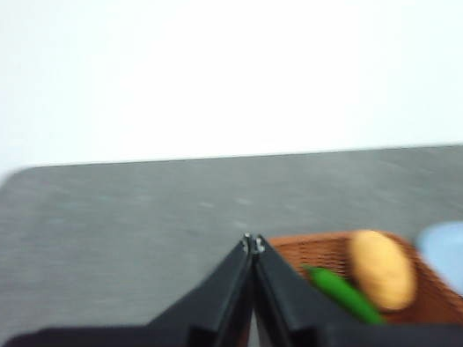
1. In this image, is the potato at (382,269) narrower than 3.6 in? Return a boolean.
True
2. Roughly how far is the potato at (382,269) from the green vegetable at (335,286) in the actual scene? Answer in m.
0.053 m.
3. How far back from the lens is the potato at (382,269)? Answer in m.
0.427 m.
